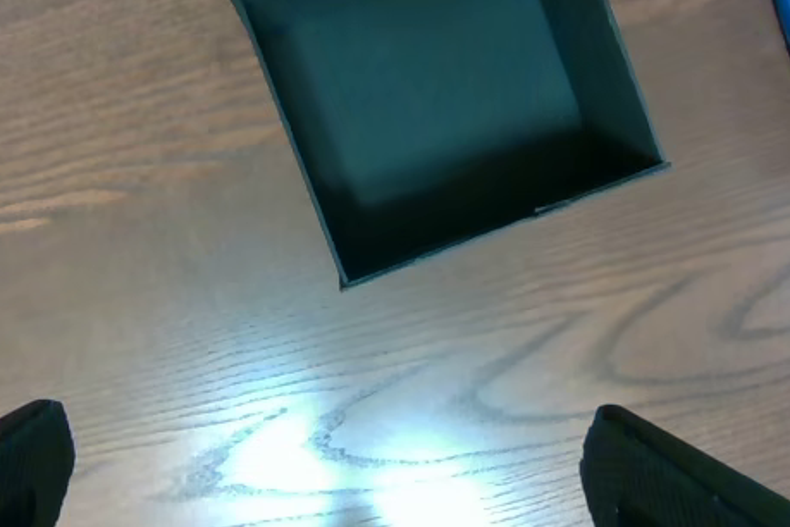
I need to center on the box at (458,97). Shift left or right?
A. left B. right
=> B
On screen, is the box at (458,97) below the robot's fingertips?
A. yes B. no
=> B
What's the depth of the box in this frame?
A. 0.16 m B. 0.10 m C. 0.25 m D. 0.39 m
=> D
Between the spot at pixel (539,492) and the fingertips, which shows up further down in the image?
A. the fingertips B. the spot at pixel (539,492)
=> B
